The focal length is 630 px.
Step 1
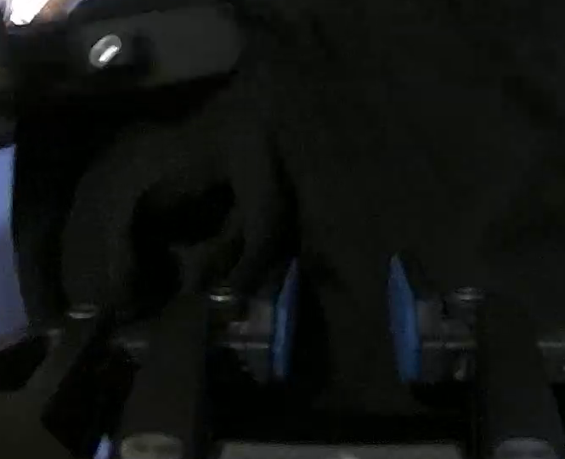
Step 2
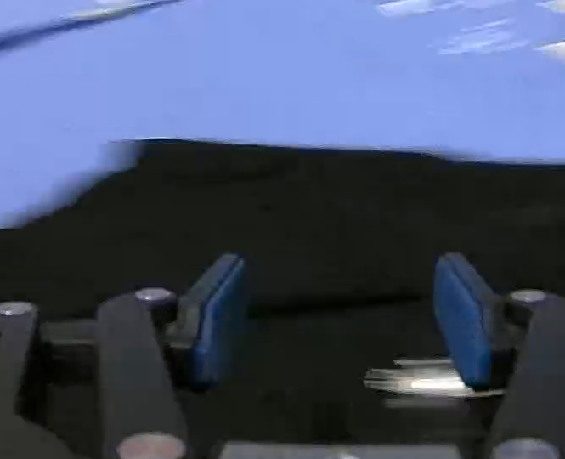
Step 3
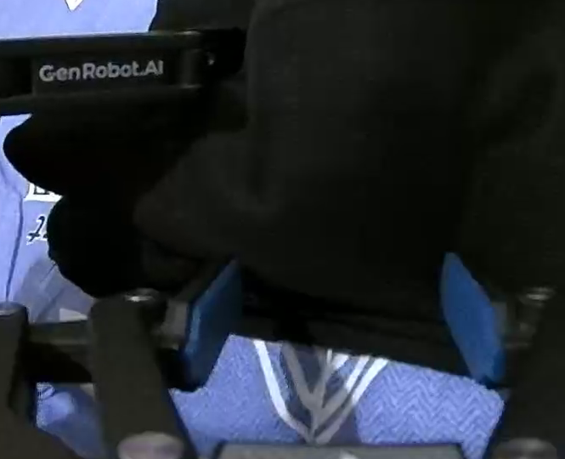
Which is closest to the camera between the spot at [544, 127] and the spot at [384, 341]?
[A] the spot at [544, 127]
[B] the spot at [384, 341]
[A] the spot at [544, 127]
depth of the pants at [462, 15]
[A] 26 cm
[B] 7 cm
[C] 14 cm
[C] 14 cm
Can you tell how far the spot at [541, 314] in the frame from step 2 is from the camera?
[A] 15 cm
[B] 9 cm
[B] 9 cm
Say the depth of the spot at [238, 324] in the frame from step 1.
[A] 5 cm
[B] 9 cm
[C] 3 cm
[B] 9 cm
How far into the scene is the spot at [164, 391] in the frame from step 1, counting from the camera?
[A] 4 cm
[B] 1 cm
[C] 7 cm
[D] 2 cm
[C] 7 cm
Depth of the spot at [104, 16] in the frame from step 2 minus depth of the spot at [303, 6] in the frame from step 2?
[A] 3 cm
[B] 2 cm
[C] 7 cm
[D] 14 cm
[D] 14 cm
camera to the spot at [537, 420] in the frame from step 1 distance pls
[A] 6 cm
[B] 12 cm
[A] 6 cm
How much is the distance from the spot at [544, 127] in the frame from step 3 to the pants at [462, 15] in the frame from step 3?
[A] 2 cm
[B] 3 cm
[B] 3 cm
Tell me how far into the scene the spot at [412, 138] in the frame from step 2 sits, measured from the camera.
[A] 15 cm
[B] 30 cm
[B] 30 cm
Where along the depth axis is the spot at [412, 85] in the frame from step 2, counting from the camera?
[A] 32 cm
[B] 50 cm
[A] 32 cm
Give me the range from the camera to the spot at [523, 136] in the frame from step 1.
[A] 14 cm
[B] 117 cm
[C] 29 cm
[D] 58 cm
[A] 14 cm
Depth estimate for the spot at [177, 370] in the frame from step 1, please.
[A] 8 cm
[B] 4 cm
[A] 8 cm
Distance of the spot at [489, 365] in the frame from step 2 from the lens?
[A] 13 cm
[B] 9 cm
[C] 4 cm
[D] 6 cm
[B] 9 cm
